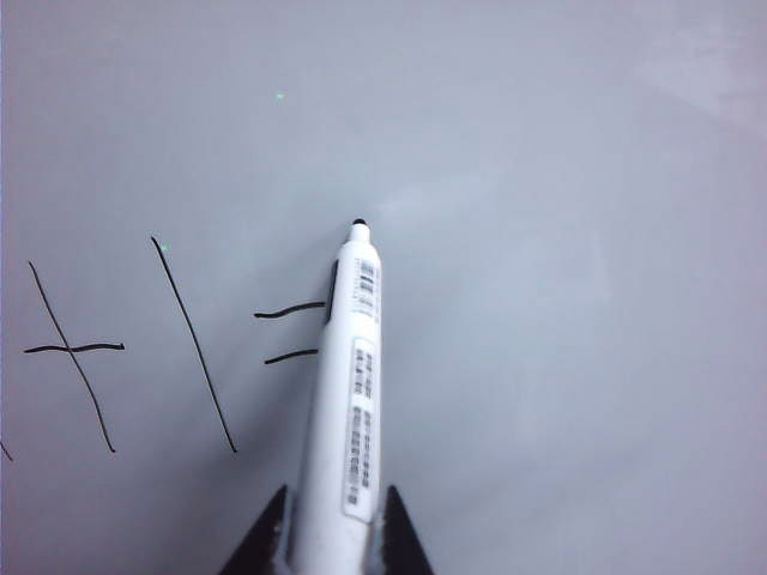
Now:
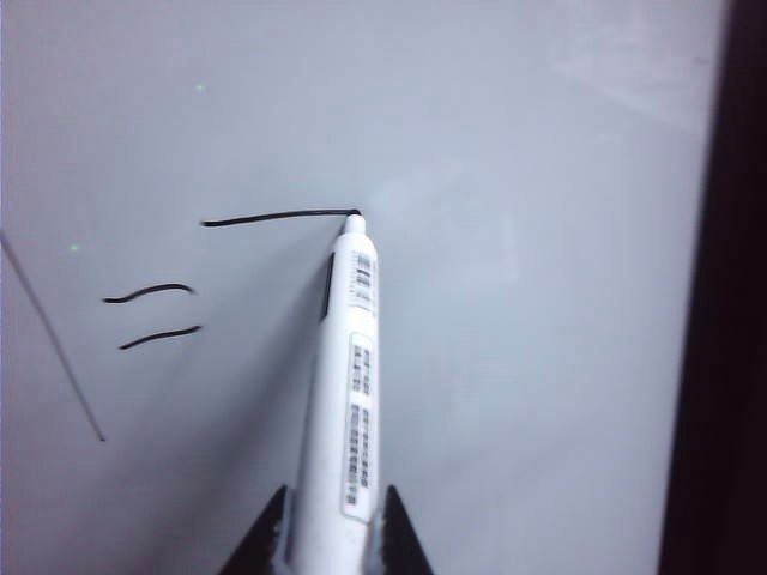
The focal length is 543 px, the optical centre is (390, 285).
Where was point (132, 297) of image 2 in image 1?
[284, 313]
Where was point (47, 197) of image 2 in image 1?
[212, 212]
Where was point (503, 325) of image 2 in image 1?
[687, 362]
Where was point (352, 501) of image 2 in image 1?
on the gripper
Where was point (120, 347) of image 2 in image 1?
[265, 362]
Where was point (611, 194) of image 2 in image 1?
out of view
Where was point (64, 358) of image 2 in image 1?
[207, 369]
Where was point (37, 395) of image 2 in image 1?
[176, 404]
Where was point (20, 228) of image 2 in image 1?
[181, 241]
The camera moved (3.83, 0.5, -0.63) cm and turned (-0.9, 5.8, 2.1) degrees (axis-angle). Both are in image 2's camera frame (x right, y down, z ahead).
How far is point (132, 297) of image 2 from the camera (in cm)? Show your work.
In image 1: (284, 313)
Lens distortion: small
With the camera's turn undone = (284, 313) rotated by (0.9, -5.8, -2.1) degrees = (227, 310)
Shift in x = 227 - 132 = 95 px
Pixels from centre = 227 - 390 = -163 px
Depth = (focal length · move right - pixels from centre · move ahead) / shift = (543 · 3.83 - (-163) · (-0.63)) / 95 = (2079.69 - 102.69) / 95 = 1977 / 95 = 20.8 cm
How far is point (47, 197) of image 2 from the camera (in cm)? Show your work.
In image 1: (212, 212)
Lens distortion: small
With the camera's turn undone = (212, 212) rotated by (0.9, -5.8, -2.1) degrees = (145, 208)
Shift in x = 145 - 47 = 98 px
Pixels from centre = 145 - 390 = -245 px
Depth = (focal length · move right - pixels from centre · move ahead) / shift = (543 · 3.83 - (-245) · (-0.63)) / 98 = (2079.69 - 154.35) / 98 = 1925.34 / 98 = 19.6 cm
